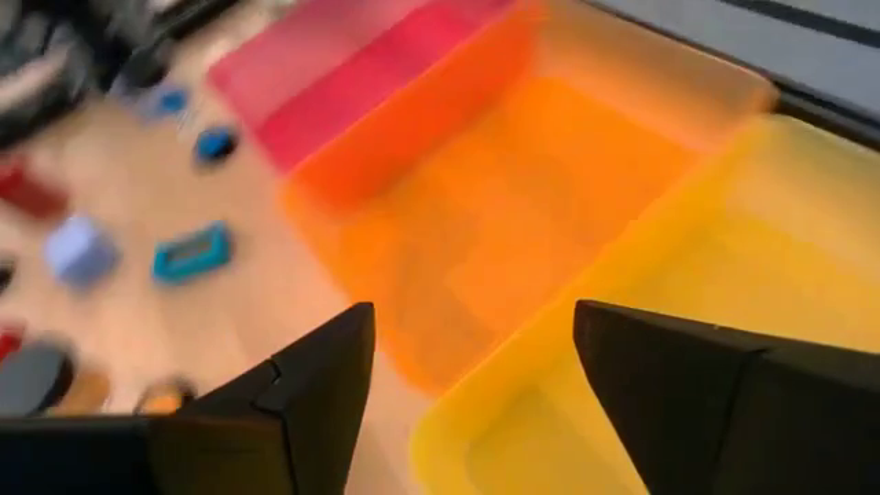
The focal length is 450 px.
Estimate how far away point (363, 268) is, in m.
0.330
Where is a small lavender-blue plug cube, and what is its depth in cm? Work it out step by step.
Position in the image: (80, 249)
Opposite edges: (57, 230), (100, 276)
Size in the image = √((100 - 57)² + (276 - 230)²) = 63 px
Physical size ≈ 5.5 cm
Depth = focal length · physical size / size in the image = 450 · 5.5 / 63 = 39.3 cm
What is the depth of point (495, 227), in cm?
31.9
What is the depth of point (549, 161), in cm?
33.6
